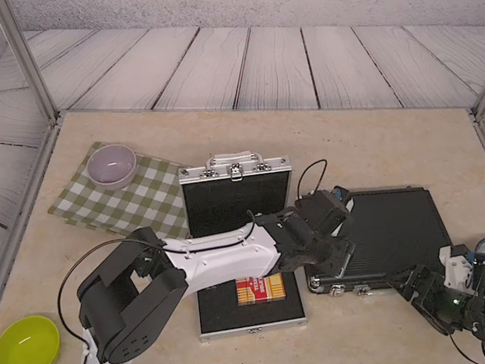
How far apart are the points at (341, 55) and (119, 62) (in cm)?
56.0
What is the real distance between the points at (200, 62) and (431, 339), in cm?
79.3
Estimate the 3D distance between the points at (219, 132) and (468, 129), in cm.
66.1
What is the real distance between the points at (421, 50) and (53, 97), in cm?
97.0
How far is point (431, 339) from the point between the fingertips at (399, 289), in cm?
10.1
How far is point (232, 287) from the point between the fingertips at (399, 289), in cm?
31.9
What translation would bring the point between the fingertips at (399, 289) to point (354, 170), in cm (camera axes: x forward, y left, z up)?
24.8, 2.5, 21.4
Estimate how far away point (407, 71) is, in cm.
118.1
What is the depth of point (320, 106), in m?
1.26
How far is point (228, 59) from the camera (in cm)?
114.5
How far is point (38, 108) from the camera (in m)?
1.22
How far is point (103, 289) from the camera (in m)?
0.51
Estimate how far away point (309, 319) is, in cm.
86.8
